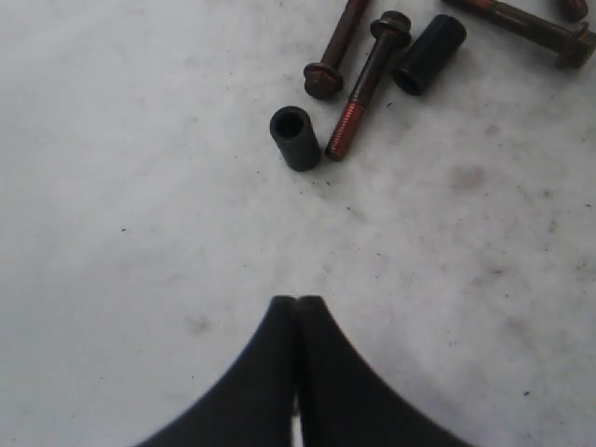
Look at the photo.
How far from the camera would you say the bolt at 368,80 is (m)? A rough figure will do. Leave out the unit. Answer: 0.22
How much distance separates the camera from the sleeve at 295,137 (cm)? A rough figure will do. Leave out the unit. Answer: 19
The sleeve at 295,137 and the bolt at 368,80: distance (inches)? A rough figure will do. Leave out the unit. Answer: 2
